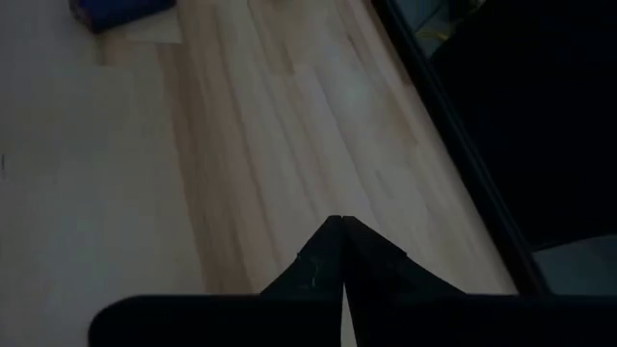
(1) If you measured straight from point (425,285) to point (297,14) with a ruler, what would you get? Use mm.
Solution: Estimated: 338 mm.
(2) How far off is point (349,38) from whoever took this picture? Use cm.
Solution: Roughly 35.5 cm from the viewpoint.
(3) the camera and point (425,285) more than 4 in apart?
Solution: no
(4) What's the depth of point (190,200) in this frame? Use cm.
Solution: Roughly 20.8 cm from the viewpoint.
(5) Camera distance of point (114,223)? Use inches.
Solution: It's about 7.2 in away.
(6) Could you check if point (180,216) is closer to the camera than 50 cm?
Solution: yes
